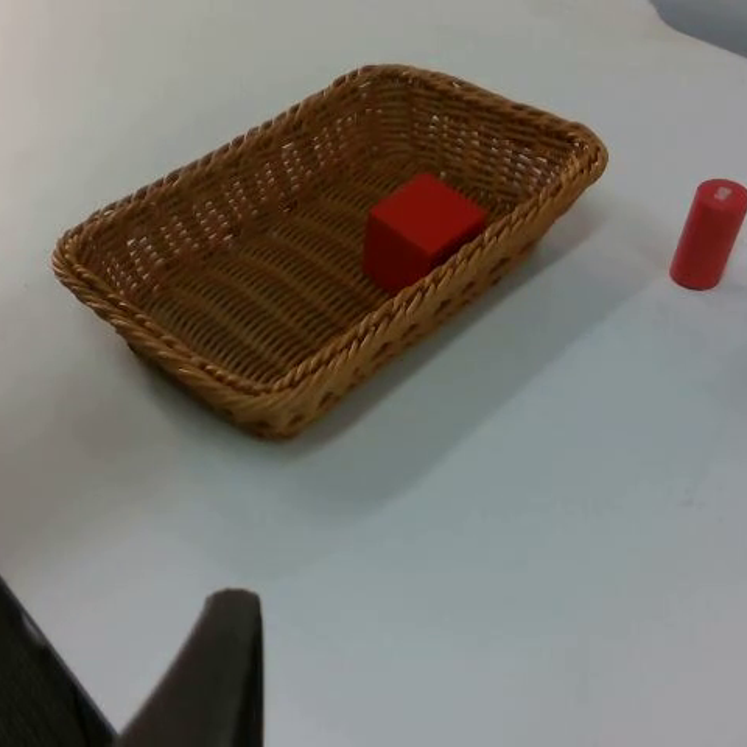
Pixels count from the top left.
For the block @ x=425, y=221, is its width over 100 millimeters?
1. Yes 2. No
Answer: 2.
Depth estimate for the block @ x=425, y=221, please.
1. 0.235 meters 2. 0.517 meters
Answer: 2.
